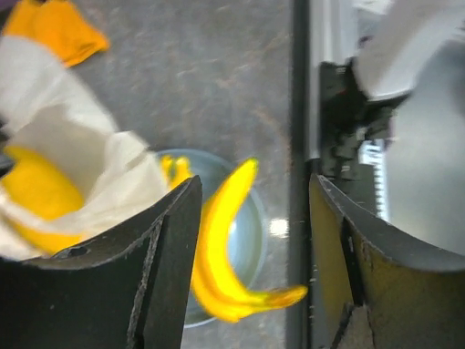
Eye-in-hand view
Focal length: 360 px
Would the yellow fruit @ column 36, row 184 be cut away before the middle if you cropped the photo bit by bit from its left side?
yes
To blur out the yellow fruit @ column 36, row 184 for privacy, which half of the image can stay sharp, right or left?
right
